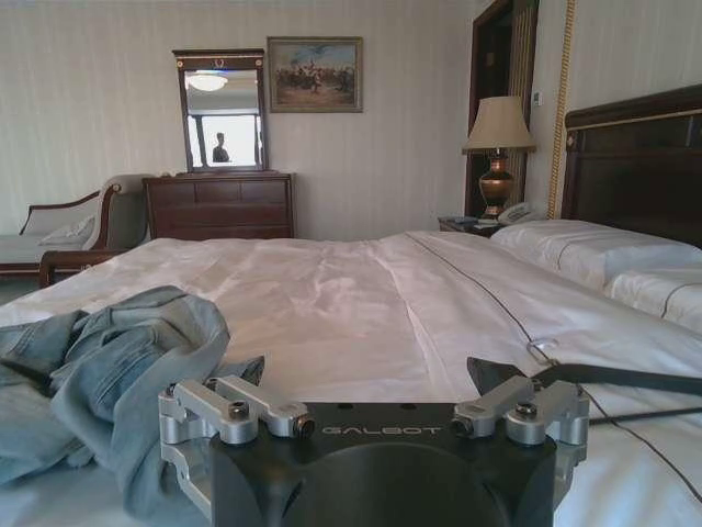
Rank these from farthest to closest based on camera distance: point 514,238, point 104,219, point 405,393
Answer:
1. point 104,219
2. point 514,238
3. point 405,393

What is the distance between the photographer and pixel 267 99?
12.343 feet

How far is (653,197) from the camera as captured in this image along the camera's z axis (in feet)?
5.487

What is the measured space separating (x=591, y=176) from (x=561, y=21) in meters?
0.963

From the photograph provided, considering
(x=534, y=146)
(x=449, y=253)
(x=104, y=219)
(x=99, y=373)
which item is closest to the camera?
(x=99, y=373)

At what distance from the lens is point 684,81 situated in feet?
5.122

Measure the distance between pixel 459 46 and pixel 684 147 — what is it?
8.958 ft

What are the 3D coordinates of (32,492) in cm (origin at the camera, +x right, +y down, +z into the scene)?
(-36.0, 26.0, 48.9)

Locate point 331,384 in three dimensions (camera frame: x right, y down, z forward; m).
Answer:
(-0.023, 0.198, 0.717)

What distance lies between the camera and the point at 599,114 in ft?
6.307

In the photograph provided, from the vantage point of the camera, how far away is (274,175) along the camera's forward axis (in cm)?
345.1

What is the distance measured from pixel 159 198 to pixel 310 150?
1.364m

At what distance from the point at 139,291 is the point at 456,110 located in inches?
135.71

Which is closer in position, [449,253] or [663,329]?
[663,329]

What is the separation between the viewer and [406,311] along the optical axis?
3.314ft

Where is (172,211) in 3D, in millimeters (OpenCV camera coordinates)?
(-1401, -443, 3468)

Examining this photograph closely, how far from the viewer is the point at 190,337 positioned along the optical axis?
541 millimetres

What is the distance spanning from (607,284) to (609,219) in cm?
77.7

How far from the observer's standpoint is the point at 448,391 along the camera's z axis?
669 mm

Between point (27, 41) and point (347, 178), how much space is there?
291.5 centimetres

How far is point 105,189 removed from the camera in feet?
10.332

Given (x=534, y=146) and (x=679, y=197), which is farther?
(x=534, y=146)
